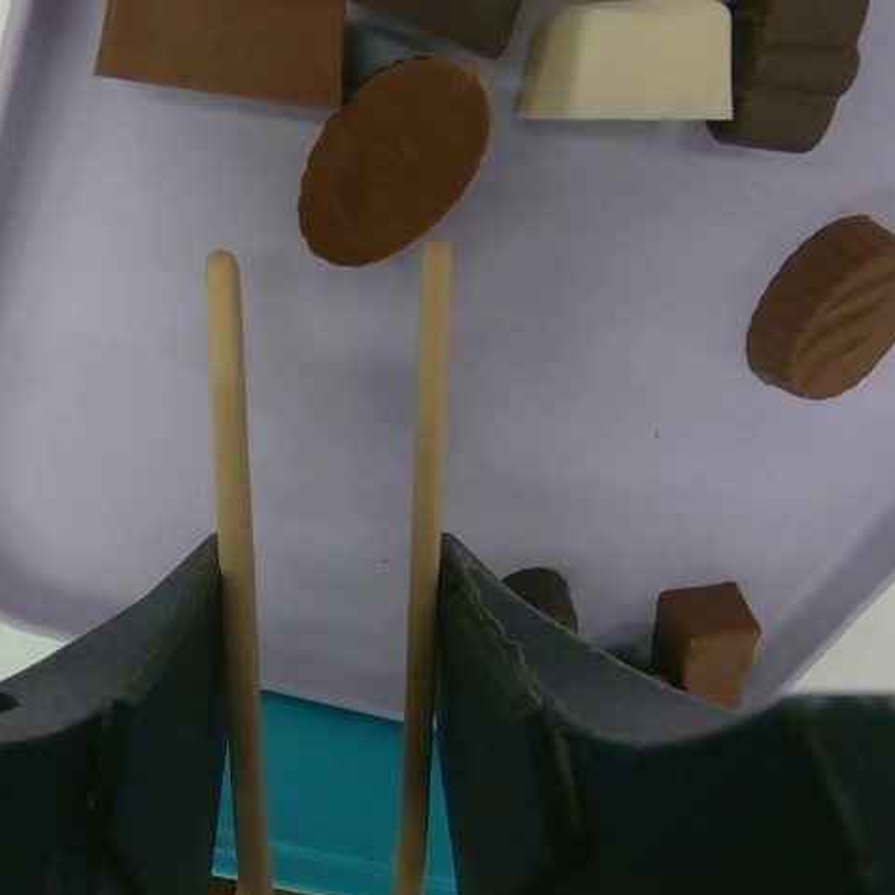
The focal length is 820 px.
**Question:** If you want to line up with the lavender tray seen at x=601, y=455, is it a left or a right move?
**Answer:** right

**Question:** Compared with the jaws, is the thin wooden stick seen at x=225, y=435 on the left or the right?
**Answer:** left

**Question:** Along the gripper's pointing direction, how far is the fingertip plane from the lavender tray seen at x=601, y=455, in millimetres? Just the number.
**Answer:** 35

